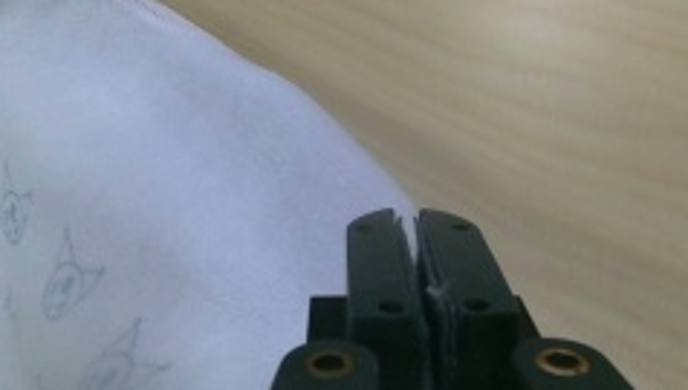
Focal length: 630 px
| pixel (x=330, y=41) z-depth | 300 millimeters |
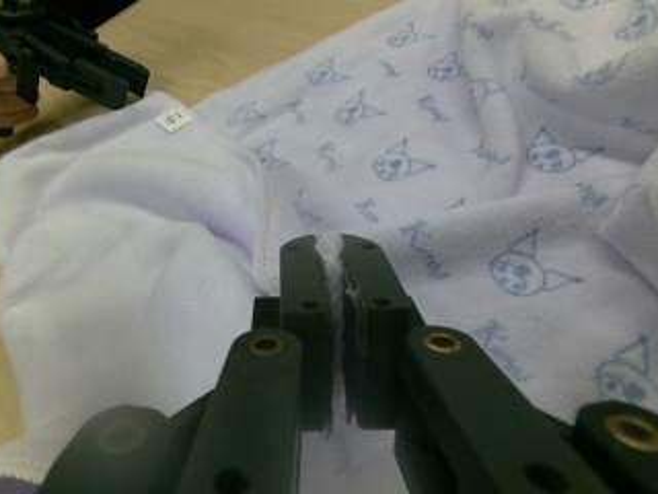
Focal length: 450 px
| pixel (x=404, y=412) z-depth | 77 millimeters |
